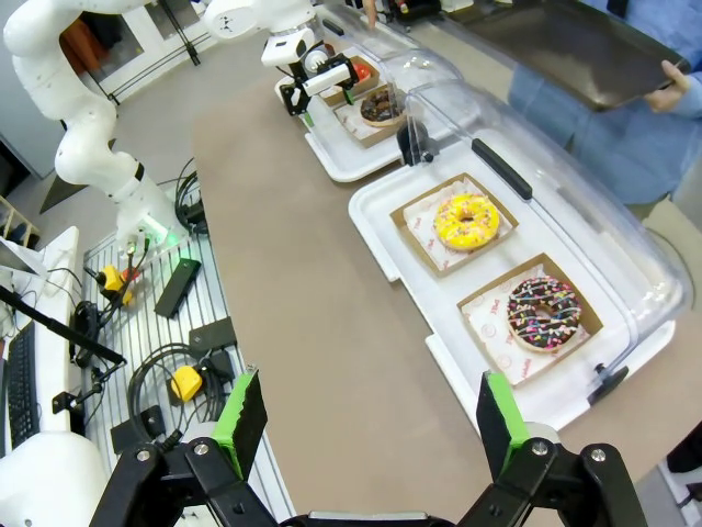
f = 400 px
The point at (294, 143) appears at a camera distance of seventy-nine centimetres.
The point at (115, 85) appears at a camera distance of three hundred forty-seven centimetres.
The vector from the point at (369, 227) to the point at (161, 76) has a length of four hundred fifteen centimetres.
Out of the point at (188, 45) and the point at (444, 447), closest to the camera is the point at (444, 447).
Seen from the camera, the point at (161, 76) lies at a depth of three hundred fifty-six centimetres.
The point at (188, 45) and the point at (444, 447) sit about four hundred thirty-one centimetres from each other.
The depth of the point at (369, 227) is fifty-nine centimetres.
